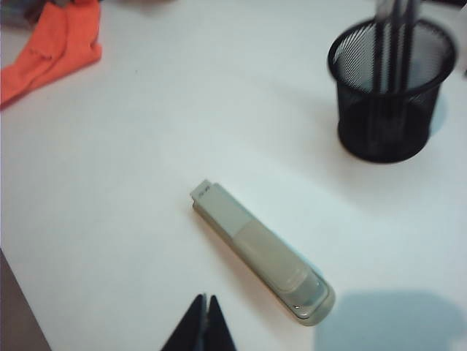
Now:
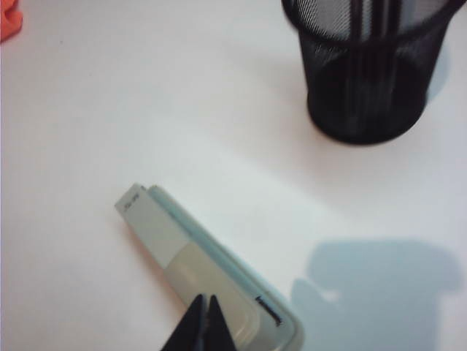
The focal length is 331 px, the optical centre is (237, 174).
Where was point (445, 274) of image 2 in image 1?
[438, 259]
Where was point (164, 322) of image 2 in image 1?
[223, 287]
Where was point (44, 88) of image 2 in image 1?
[122, 107]
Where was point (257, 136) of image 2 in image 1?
[298, 153]
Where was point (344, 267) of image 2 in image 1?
[363, 251]
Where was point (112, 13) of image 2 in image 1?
[180, 51]
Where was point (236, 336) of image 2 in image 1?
[287, 282]
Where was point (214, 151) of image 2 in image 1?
[264, 163]
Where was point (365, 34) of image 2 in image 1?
[385, 87]
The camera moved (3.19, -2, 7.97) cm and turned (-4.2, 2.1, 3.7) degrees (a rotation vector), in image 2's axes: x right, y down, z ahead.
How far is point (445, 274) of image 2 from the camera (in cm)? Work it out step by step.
Same point in image 1: (438, 259)
Lens distortion: small
With the camera's turn undone = (438, 259) rotated by (4.2, -2.1, -3.7) degrees = (423, 220)
Shift in y = 220 − 274 = -54 px
Pixels from centre = 220 − 174 = 46 px
Depth = (focal length × move down − pixels from centre × move ahead) ÷ shift = (331 × (-2) − 46 × 7.97) ÷ (-54) = (-662 − 366.62) ÷ (-54) = -1028.62 ÷ (-54) = 19.0 cm
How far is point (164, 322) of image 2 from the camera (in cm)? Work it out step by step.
Same point in image 1: (223, 287)
Lens distortion: small
With the camera's turn undone = (223, 287) rotated by (4.2, -2.1, -3.7) degrees = (218, 262)
Shift in y = 262 − 322 = -60 px
Pixels from centre = 262 − 174 = 88 px
Depth = (focal length × move down − pixels from centre × move ahead) ÷ shift = (331 × (-2) − 88 × 7.97) ÷ (-60) = (-662 − 701.36) ÷ (-60) = -1363.36 ÷ (-60) = 22.7 cm
